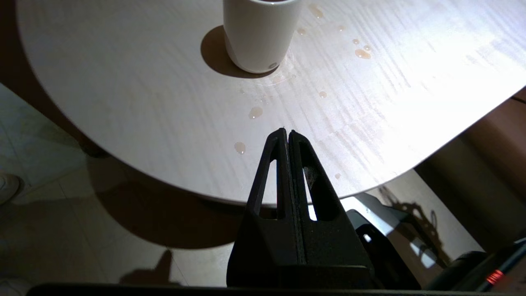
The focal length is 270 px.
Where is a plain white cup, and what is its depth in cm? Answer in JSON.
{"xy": [260, 21], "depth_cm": 24.4}
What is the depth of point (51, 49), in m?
0.291
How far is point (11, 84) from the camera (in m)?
0.599
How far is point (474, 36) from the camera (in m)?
0.386
